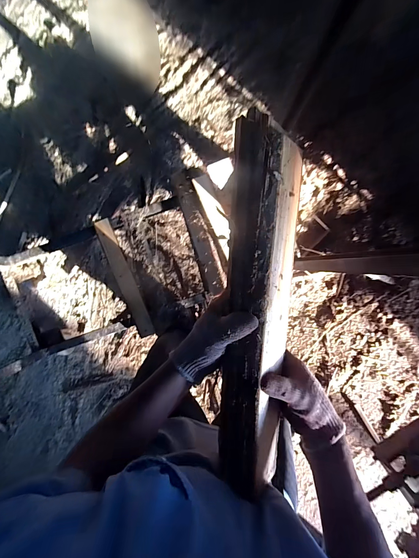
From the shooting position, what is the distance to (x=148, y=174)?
4.079ft

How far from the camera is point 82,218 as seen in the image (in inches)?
48.99

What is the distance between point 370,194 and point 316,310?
1.892ft

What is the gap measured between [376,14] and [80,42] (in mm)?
1203

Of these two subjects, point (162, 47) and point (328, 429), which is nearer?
point (328, 429)

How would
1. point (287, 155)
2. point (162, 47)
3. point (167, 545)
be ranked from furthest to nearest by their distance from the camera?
point (162, 47) > point (287, 155) > point (167, 545)

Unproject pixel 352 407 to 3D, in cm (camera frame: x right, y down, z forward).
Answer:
(68.1, 60.9, 126.0)

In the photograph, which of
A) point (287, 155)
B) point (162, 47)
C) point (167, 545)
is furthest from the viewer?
point (162, 47)

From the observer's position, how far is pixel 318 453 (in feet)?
1.205

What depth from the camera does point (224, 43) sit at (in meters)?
1.188

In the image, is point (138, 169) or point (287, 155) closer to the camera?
point (287, 155)

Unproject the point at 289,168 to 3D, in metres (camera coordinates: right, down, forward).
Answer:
(0.102, -0.141, 0.338)

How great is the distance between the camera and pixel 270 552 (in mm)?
255

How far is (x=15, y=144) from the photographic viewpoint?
48.59 inches

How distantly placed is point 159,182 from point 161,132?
0.229 metres

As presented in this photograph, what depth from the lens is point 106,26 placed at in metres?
1.188

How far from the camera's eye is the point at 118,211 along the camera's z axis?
48.49 inches

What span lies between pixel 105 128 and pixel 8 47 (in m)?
0.569

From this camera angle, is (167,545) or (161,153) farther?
(161,153)

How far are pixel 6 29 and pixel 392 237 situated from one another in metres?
1.960

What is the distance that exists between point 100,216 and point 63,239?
0.667ft

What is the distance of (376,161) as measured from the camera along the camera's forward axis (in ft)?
3.878

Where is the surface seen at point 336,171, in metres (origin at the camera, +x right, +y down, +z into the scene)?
(0.576, -0.488, 1.200)
